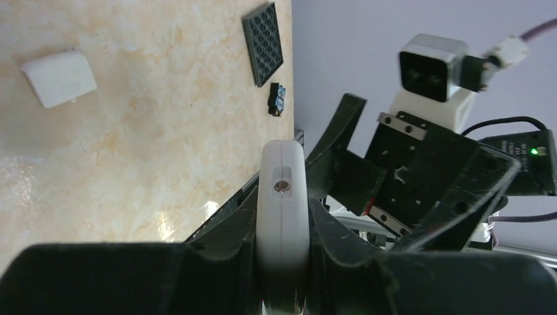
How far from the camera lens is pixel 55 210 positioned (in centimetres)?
24.3

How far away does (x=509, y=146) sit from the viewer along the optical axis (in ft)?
0.788

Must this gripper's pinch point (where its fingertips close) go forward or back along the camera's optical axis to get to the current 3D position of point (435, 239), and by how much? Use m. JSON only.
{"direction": "forward", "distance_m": 0.043}

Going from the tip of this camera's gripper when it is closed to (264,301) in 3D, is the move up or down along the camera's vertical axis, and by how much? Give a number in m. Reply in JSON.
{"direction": "down", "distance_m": 0.030}

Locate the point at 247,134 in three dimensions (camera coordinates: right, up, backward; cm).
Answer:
(-7.0, 4.4, -55.5)

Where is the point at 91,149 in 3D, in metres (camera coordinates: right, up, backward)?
(-0.182, 0.007, -0.267)

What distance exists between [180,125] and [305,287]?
330 millimetres

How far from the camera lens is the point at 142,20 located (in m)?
0.304

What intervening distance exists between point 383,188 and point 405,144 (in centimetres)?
4.4

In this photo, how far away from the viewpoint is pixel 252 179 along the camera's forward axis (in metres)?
0.601

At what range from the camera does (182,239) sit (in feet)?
1.336

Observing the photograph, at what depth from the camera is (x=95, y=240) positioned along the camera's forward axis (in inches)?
11.09

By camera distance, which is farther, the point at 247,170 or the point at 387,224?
the point at 247,170

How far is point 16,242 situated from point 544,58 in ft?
2.970

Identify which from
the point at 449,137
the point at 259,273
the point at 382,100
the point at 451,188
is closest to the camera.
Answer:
the point at 259,273

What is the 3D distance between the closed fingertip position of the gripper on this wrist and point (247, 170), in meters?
0.433

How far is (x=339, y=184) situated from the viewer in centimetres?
27.4

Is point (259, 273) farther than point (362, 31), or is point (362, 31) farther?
point (362, 31)

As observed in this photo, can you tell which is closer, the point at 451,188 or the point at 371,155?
the point at 451,188

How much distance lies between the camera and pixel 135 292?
3.1 centimetres

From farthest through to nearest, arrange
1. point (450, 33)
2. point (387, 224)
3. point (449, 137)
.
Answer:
point (450, 33), point (387, 224), point (449, 137)

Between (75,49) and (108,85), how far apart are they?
4.1 centimetres

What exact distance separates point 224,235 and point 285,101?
0.666m

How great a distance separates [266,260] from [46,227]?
0.248 metres

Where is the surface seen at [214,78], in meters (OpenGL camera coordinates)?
(-0.106, 0.122, -0.436)

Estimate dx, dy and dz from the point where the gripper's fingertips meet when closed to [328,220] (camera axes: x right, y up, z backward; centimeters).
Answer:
(1.6, -0.3, 4.9)

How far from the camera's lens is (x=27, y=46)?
212mm
